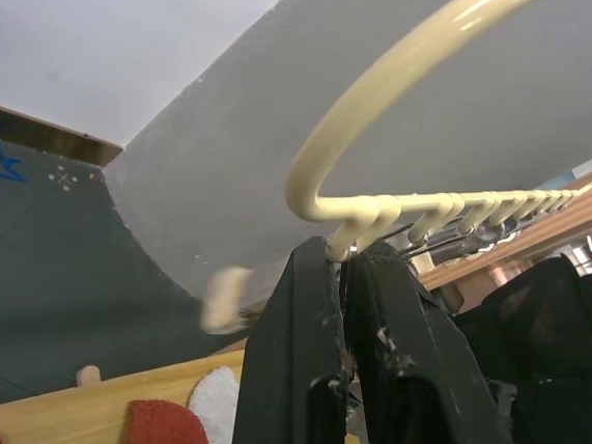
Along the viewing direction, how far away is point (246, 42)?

~35.8 inches

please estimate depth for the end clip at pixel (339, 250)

~3.2 inches

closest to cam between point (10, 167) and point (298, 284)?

point (298, 284)

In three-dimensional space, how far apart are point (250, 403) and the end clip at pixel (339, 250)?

~1.3 inches

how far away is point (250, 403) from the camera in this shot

~2.3 inches

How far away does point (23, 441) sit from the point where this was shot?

~8.4 inches

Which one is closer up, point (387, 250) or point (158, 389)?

point (387, 250)

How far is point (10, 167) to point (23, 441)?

~35.5 inches

